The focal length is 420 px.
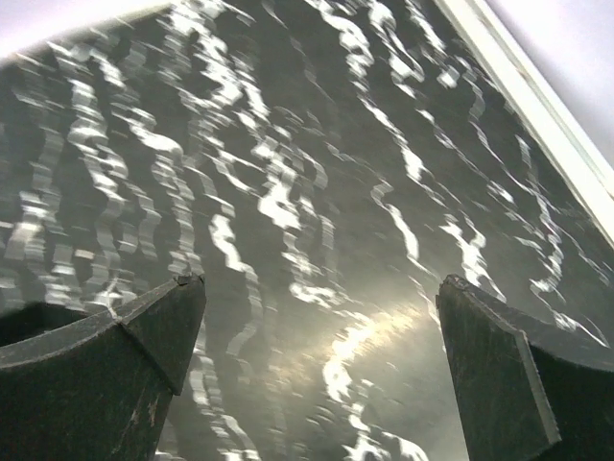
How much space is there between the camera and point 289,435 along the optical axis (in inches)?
11.89

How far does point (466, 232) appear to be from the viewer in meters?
0.339

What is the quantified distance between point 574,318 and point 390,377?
0.490 ft

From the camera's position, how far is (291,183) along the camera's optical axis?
1.240ft

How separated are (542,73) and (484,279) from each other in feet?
0.765

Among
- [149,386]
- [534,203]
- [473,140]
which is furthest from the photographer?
[473,140]

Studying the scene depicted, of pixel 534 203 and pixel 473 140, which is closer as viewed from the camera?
pixel 534 203

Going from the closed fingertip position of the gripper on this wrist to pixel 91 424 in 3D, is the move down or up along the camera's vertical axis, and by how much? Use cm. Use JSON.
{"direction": "down", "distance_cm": 1.9}

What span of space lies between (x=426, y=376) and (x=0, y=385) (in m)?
0.288

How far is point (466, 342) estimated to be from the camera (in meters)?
0.113

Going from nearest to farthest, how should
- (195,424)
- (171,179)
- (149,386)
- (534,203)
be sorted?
(149,386) < (195,424) < (534,203) < (171,179)

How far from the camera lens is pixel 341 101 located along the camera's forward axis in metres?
0.404

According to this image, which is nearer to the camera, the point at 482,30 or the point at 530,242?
the point at 530,242

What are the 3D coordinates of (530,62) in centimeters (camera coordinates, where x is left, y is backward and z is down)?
(-22.6, -40.4, -17.0)

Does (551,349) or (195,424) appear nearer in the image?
(551,349)

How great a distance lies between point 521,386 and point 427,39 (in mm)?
417

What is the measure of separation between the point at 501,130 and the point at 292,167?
0.195 metres

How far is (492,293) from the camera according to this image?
1.045ft

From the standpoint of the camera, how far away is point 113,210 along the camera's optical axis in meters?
0.392

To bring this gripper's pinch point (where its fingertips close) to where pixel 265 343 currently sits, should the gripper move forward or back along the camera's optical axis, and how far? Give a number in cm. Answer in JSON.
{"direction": "forward", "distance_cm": 18.0}

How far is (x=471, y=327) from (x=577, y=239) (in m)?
0.280

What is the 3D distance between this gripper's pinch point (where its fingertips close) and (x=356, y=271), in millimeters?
195

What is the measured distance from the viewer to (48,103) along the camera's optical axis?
0.450m

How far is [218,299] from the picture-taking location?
1.141 ft

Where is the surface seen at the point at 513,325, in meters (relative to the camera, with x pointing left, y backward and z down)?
(-0.047, -0.091, 0.022)

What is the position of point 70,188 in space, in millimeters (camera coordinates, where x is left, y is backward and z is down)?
(221, -407, -39)

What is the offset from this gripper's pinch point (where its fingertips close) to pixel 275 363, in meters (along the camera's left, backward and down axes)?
(0.028, -0.173, 0.083)
